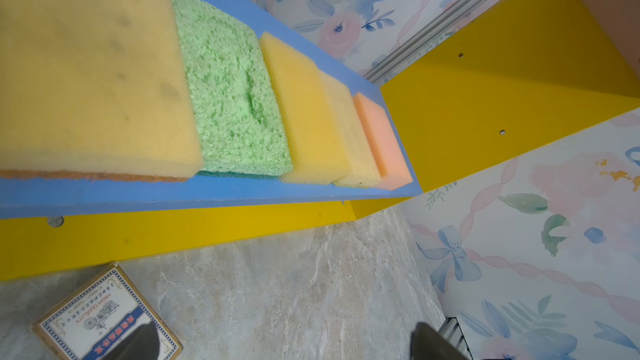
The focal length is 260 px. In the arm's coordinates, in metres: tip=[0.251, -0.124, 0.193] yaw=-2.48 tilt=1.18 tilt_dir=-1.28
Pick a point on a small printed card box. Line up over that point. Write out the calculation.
Small printed card box: pixel (92, 319)
Where the gripper would land: (242, 343)
Gap right in the image ~ -0.035 m
Gap up in the image ~ 0.021 m
Image right, in the arm's axes = (cos(yaw), sin(yaw)) = (cos(-2.48), sin(-2.48)) = (-0.789, -0.614)
Image up, in the arm's axes = (-sin(yaw), cos(yaw)) = (0.614, -0.789)
Move = gap right * image right + gap up * image up = -0.035 * (-0.789, -0.614) + 0.021 * (0.614, -0.789) = (0.041, 0.005) m
New position = tip + move = (0.251, -0.124) + (0.041, 0.005) = (0.292, -0.119) m
Distance to move = sqrt(0.041**2 + 0.005**2) = 0.041 m
Lined up before moving (within 0.02 m)? 0.041 >= 0.02, so no
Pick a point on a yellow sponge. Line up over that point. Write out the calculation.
Yellow sponge: pixel (314, 137)
Where the gripper would land: (242, 343)
Gap right in the image ~ 0.048 m
Gap up in the image ~ 0.130 m
Image right, in the arm's axes = (cos(yaw), sin(yaw)) = (cos(-2.48), sin(-2.48)) = (-0.789, -0.614)
Image up, in the arm's axes = (-sin(yaw), cos(yaw)) = (0.614, -0.789)
Move = gap right * image right + gap up * image up = 0.048 * (-0.789, -0.614) + 0.130 * (0.614, -0.789) = (0.042, -0.132) m
New position = tip + move = (0.251, -0.124) + (0.042, -0.132) = (0.293, -0.256) m
Distance to move = sqrt(0.042**2 + (-0.132)**2) = 0.139 m
Lined up before moving (within 0.02 m)? 0.139 >= 0.02, so no
